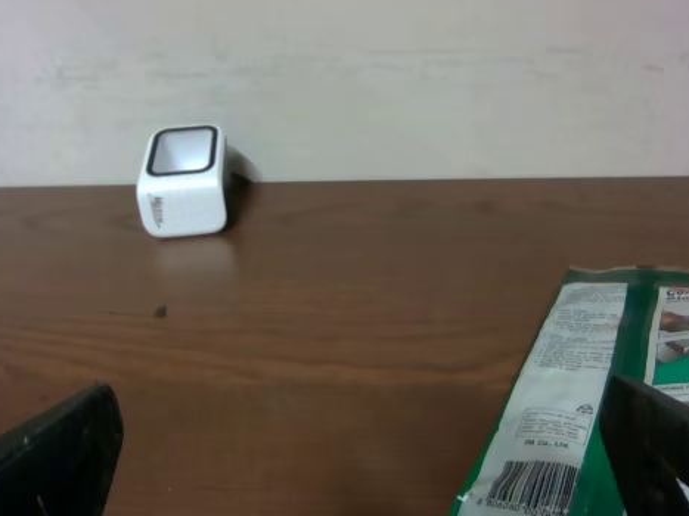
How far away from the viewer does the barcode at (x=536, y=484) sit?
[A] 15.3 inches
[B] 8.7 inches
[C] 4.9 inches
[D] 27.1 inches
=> [B] 8.7 inches
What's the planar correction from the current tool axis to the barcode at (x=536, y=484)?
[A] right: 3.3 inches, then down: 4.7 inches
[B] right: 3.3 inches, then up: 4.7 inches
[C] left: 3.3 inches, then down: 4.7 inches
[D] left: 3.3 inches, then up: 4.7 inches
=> [A] right: 3.3 inches, then down: 4.7 inches
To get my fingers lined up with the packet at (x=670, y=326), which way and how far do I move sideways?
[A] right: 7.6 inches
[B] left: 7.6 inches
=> [A] right: 7.6 inches
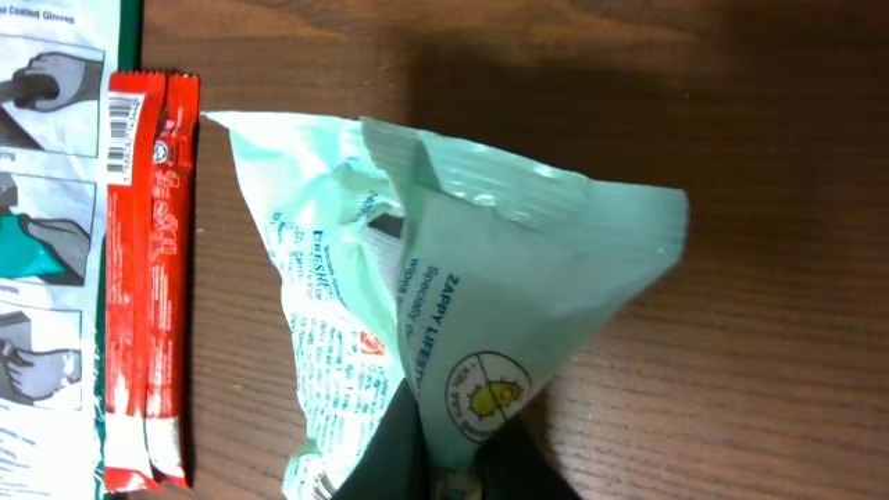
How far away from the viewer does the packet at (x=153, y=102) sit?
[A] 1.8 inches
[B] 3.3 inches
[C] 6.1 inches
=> [C] 6.1 inches
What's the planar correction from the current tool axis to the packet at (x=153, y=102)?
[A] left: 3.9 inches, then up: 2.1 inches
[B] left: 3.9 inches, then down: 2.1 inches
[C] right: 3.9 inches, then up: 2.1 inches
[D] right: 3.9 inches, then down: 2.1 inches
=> [A] left: 3.9 inches, then up: 2.1 inches
